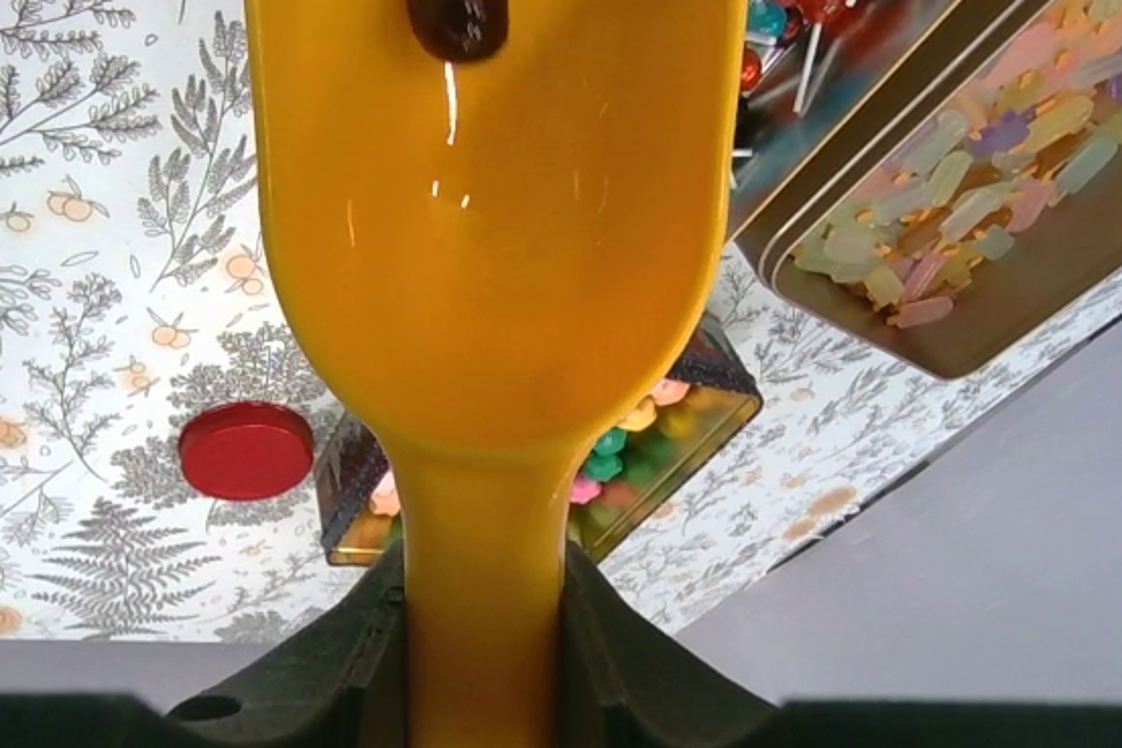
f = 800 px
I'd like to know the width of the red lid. 6.1 centimeters
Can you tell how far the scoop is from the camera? 9.9 centimeters
